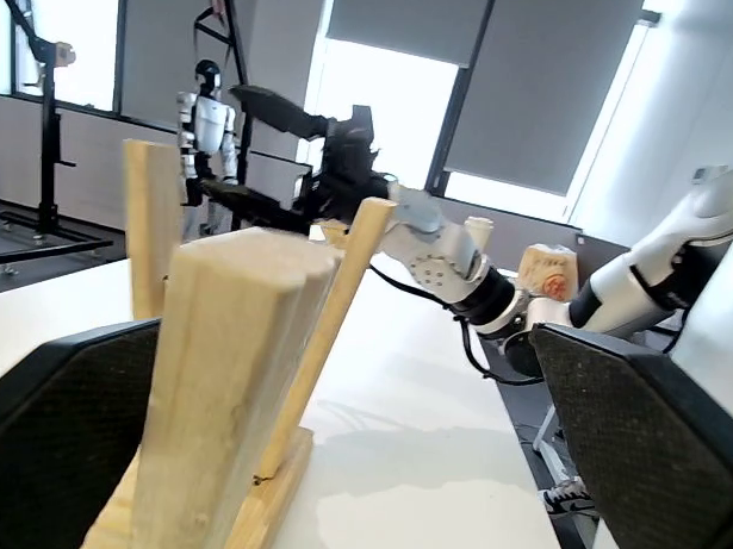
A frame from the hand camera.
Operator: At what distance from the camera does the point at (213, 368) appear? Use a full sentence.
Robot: From the lens, the point at (213, 368) is about 71 millimetres away.
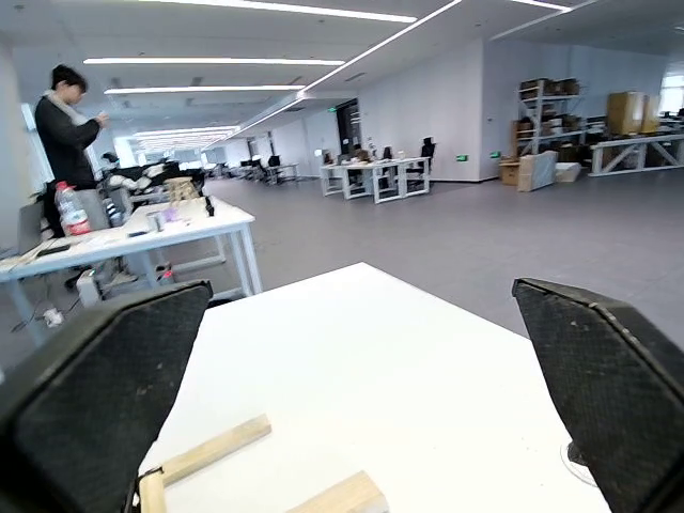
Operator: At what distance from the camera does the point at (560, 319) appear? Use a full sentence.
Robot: From the lens, the point at (560, 319) is about 77 millimetres away.
